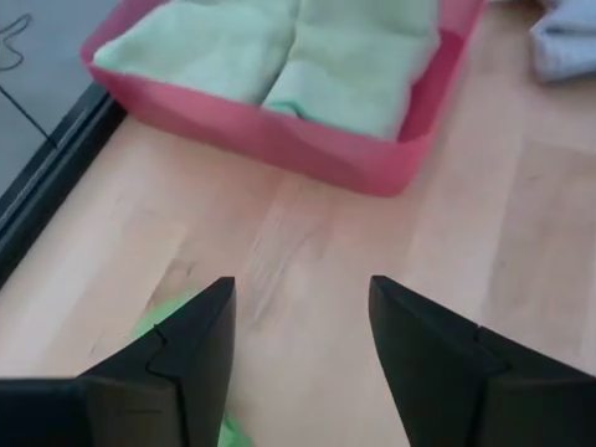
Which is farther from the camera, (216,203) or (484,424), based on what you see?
(216,203)

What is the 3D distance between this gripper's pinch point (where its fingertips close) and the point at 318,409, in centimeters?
13.1

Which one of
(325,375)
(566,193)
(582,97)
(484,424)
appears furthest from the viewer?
(582,97)

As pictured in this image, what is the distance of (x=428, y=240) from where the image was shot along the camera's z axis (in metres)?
0.252

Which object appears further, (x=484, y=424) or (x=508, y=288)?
(x=508, y=288)

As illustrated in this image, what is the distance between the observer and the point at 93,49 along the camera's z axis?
0.934 ft

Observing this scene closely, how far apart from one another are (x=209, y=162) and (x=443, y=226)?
17.1 cm

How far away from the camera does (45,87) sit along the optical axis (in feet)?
5.578

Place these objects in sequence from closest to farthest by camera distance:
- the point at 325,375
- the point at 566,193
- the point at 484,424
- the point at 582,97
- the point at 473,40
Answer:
the point at 484,424 < the point at 325,375 < the point at 566,193 < the point at 582,97 < the point at 473,40

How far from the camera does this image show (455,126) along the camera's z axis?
29.0 centimetres

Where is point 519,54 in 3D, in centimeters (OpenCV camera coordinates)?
(16.5, -12.7, 31.2)

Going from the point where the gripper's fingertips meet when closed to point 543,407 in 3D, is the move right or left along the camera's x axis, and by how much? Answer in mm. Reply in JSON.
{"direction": "right", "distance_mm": 28}

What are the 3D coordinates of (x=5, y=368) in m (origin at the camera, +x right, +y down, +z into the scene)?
(-0.189, 0.094, 0.243)

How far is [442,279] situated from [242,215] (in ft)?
0.437

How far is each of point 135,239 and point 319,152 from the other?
0.467 ft

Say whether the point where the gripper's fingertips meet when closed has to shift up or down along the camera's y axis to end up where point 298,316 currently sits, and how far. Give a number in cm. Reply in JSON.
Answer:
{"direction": "down", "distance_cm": 3.5}

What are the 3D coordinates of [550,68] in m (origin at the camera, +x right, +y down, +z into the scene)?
(0.170, -0.104, 0.283)

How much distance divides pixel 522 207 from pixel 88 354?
28.4 cm

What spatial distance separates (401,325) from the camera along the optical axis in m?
0.087

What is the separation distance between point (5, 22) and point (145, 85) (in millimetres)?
2444

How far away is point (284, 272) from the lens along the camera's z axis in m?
0.253

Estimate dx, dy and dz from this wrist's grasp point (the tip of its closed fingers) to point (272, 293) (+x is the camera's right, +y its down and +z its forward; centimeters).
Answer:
(-1.8, 2.3, 13.8)

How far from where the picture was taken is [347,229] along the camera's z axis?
262mm

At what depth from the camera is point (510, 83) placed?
0.986 ft

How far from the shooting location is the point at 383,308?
0.096 m

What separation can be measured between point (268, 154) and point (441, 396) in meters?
0.229

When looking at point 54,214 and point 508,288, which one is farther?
point 54,214
